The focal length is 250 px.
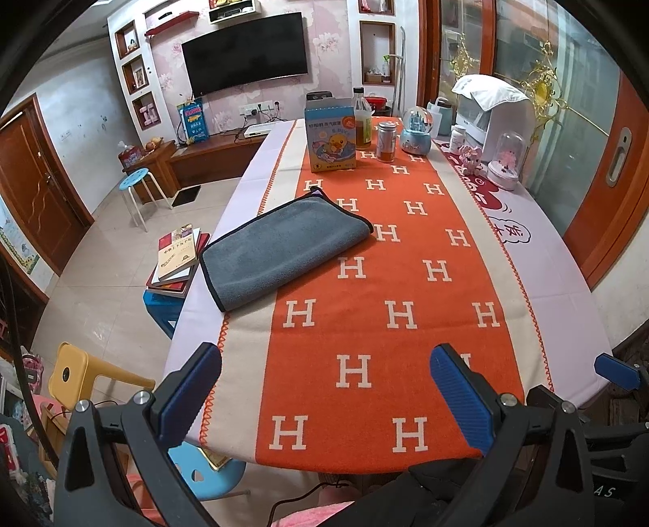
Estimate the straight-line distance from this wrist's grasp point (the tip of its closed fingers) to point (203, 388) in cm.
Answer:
6.7

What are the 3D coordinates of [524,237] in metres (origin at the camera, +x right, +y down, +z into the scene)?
(0.468, -0.089, 0.437)

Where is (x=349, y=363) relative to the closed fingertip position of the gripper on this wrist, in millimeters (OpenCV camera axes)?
(35, 81, 184)

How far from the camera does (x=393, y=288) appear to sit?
15.04 inches

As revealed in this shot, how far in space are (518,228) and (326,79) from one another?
206.5 cm

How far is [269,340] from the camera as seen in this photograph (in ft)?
1.12

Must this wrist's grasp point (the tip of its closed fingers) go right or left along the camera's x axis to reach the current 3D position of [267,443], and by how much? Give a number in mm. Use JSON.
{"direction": "left", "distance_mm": 68}

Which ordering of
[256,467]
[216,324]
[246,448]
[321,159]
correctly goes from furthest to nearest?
[256,467]
[321,159]
[216,324]
[246,448]

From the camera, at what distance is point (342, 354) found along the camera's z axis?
0.32 meters

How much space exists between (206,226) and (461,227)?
5.727ft

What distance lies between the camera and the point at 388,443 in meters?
0.24

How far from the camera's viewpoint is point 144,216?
1955 millimetres

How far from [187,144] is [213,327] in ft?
8.13

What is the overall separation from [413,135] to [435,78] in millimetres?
1099

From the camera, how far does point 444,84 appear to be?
1.11 m

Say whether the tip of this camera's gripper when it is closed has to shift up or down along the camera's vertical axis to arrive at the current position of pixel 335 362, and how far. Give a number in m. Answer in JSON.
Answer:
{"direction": "down", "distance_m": 0.080}

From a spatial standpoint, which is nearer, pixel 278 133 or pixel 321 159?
pixel 321 159

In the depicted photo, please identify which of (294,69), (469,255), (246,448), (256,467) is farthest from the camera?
(294,69)

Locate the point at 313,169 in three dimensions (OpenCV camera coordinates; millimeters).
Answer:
(-25, -275, 608)

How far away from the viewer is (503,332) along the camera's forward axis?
313 millimetres

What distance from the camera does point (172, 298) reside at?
0.73 m

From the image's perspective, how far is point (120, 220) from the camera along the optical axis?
6.521 feet

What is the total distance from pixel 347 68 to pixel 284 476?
8.995 feet

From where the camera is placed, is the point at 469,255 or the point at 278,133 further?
the point at 278,133

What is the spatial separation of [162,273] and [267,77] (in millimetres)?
1946

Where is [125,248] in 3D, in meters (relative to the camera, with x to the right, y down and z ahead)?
(-1.743, -0.236, 1.687)

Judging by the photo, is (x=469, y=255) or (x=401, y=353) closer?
(x=401, y=353)
